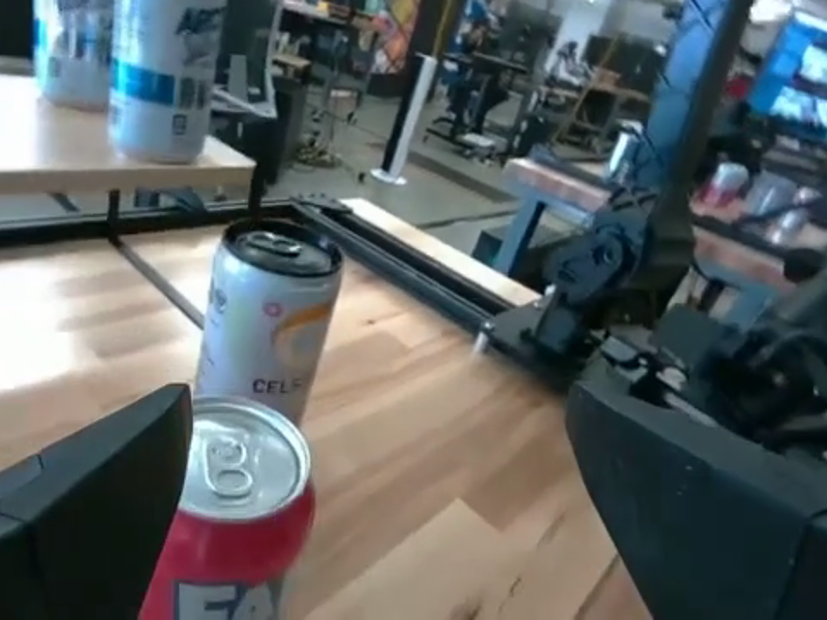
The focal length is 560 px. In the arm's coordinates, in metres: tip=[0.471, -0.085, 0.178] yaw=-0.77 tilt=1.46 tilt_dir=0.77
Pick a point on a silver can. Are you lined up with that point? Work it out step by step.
Silver can: pixel (267, 328)
Spot straight below the gripper: below the picture
Offset right in the picture ≈ -0.025 m
Offset up in the picture ≈ 0.116 m
Picture right, in the arm's axes = (cos(yaw), sin(yaw)) = (cos(-0.77), sin(-0.77)) = (0.718, -0.696)
Picture up, in the arm's axes = (-sin(yaw), cos(yaw)) = (0.696, 0.718)
Move = offset right * picture right + offset up * picture up = -0.025 * (0.718, -0.696) + 0.116 * (0.696, 0.718) = (0.063, 0.101) m
New position = tip + move = (0.471, -0.085) + (0.063, 0.101) = (0.534, 0.016) m
Distance to move = sqrt(0.063^2 + 0.101^2) = 0.119 m
Lined up (within 0.02 m)? 0.119 >= 0.02, so no
